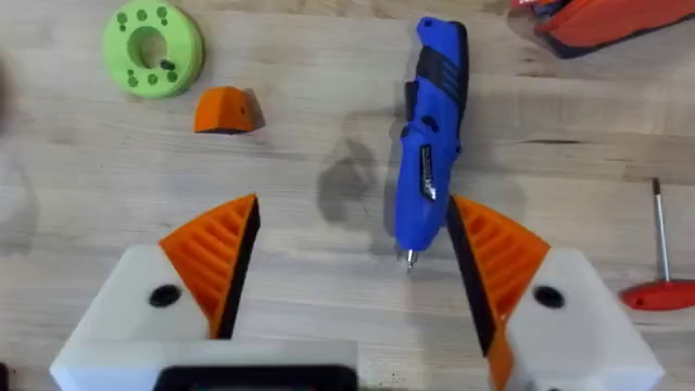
How far away does the red handle sit from the point where this was shot, in cm?
Answer:
37.1
How far away does the lime-green disc sit from the point where this was shot, in cm?
Answer:
38.0
How far away does the small orange wedge sit from the point where this was shot, in cm?
Answer:
31.8
How far away does the blue screwdriver sit from the point where this was shot, in cm?
Answer:
33.8
Determine the physical width of the blue screwdriver. Report lengths in cm.
Answer:
5.3
need distance the red handle at pixel (665, 295) to the small orange wedge at pixel (226, 111)
Report lengths in cm.
Answer:
42.9
How long do you think the blue screwdriver is, in cm?
Answer:
21.2
